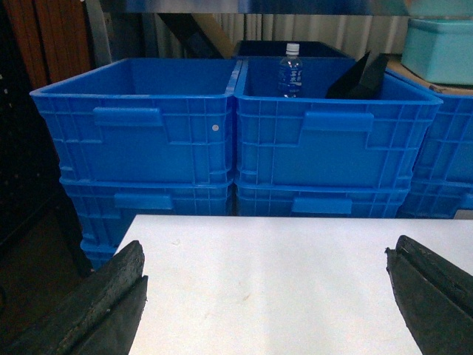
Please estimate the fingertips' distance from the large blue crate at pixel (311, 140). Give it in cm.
40.1
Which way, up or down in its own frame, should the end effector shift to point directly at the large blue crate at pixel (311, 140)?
down
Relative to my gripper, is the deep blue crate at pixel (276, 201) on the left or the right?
right
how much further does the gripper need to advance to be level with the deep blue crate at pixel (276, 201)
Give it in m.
0.374
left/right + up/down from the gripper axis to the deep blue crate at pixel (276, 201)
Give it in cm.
right by 5.4, down by 23.1
